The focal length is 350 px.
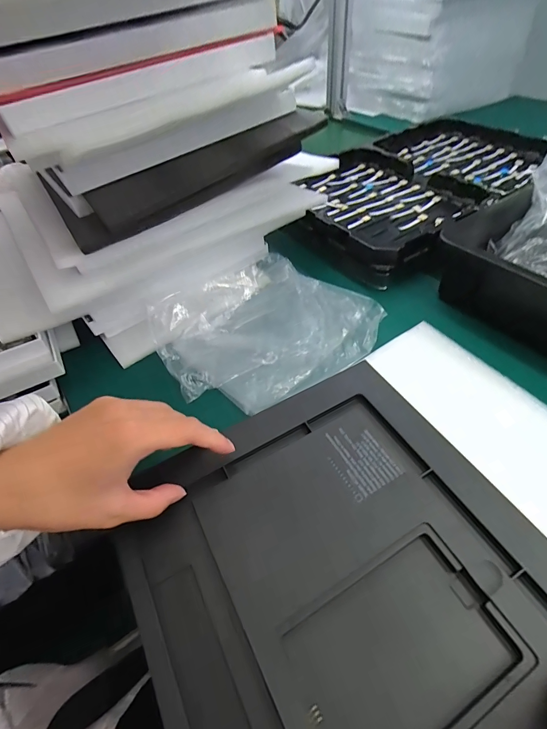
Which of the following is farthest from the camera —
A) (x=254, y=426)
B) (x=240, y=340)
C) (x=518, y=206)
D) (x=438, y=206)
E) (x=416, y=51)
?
(x=416, y=51)

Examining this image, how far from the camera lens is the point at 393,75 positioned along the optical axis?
0.837m

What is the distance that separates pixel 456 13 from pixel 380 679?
1.087m

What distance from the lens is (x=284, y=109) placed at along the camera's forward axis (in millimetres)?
363

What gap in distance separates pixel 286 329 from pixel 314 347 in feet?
0.132

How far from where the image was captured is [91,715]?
327 millimetres

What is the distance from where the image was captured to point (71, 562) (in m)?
0.605

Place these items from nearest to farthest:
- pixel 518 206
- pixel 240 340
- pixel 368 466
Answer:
pixel 368 466 → pixel 240 340 → pixel 518 206

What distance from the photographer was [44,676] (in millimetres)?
372

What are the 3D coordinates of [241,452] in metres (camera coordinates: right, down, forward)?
(-0.025, 0.070, 0.278)

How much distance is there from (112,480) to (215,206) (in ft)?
0.925

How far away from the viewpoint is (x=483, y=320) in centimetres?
40.8

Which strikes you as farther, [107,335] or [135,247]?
[107,335]

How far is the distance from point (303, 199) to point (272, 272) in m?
0.097

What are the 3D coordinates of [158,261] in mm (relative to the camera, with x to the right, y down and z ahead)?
(-127, -115, 390)

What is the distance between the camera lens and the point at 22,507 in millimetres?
187

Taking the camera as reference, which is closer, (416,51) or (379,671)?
(379,671)

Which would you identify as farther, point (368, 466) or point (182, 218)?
point (182, 218)

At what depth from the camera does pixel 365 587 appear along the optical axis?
8.66 inches

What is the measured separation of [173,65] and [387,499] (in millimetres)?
383

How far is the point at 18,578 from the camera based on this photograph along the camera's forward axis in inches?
22.62

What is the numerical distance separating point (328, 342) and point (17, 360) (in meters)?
0.313

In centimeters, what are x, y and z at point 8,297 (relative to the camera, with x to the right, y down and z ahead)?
(-41.0, -10.3, 54.4)
